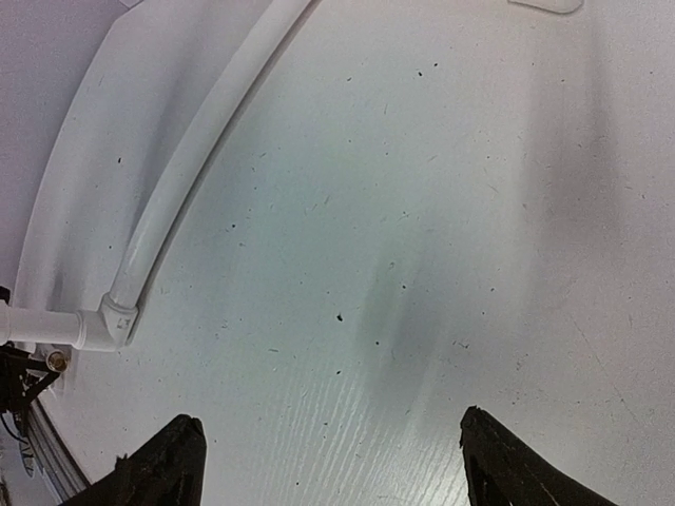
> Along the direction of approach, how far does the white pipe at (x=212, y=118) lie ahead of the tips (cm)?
20.3 cm
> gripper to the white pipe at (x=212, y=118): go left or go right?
left
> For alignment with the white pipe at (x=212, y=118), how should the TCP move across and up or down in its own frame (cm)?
left: 8.8 cm and up: 6.7 cm
